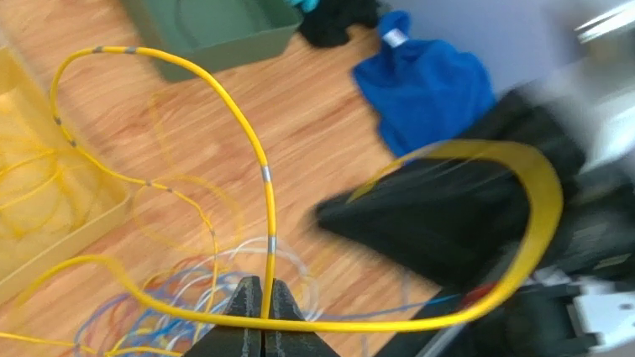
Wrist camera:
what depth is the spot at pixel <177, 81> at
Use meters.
0.653 meters

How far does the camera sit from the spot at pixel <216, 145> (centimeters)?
63.4 centimeters

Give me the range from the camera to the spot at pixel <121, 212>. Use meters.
0.512 meters

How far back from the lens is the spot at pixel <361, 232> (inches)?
11.3 inches

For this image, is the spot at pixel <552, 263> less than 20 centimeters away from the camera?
No

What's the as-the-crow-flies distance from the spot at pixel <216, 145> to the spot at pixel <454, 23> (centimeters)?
40.7 centimeters

